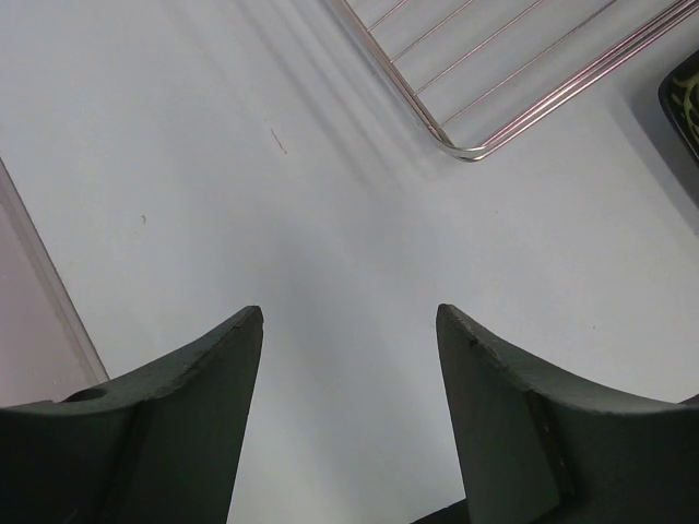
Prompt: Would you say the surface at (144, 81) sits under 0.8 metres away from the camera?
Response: yes

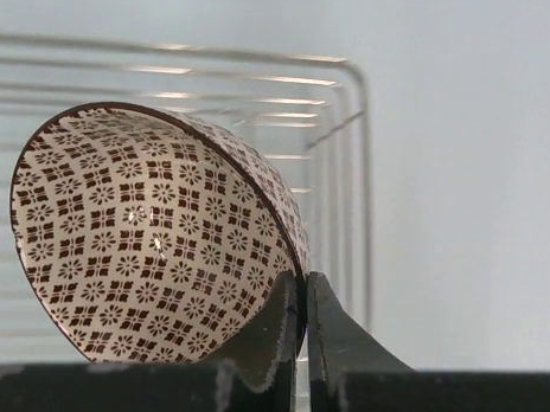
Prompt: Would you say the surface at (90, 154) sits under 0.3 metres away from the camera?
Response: yes

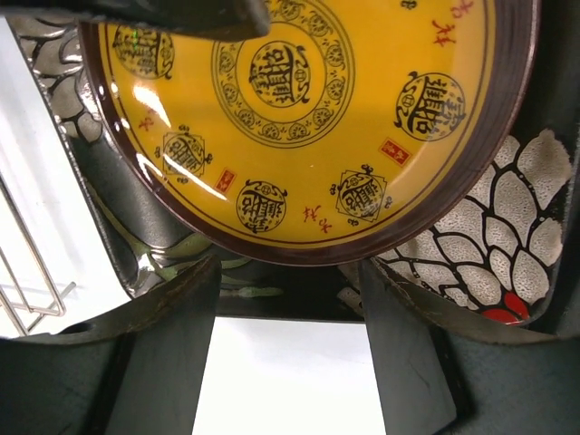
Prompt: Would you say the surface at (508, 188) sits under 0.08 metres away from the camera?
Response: no

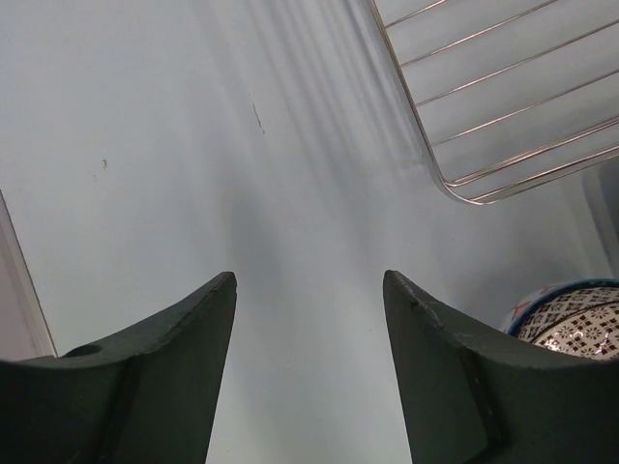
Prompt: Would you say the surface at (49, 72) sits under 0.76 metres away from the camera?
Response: yes

